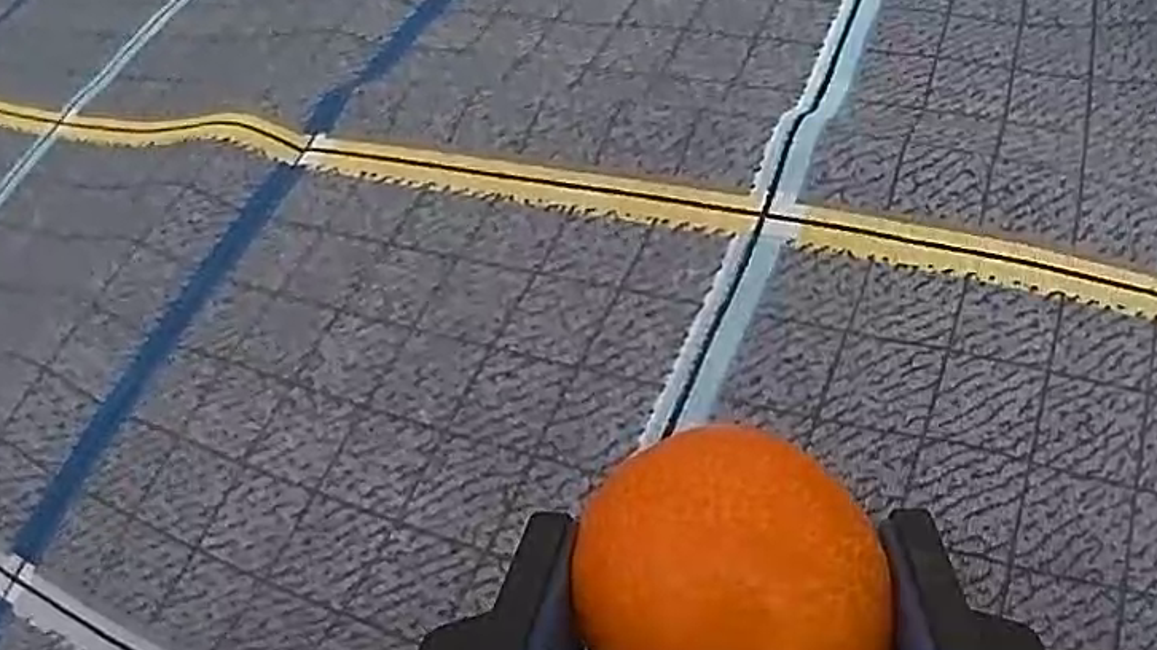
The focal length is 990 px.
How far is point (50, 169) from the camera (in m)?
0.216
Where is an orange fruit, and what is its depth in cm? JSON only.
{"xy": [738, 598], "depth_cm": 9.7}
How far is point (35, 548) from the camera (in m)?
0.141
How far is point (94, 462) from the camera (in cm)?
15.3
